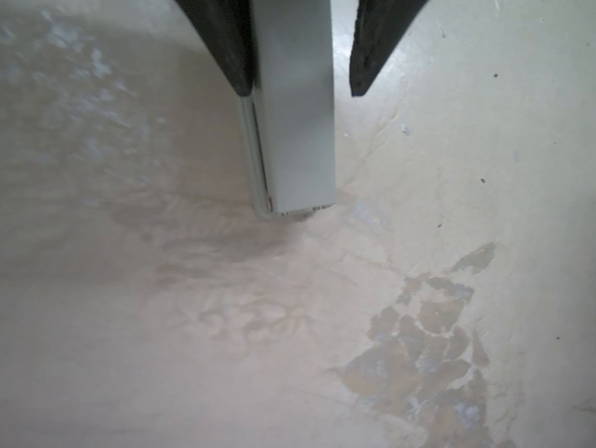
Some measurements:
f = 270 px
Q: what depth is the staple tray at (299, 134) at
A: 89 mm
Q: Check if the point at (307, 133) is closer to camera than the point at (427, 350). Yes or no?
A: yes
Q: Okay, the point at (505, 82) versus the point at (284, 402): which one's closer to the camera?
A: the point at (284, 402)
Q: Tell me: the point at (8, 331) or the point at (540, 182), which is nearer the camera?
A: the point at (8, 331)
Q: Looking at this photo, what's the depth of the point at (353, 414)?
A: 142 mm
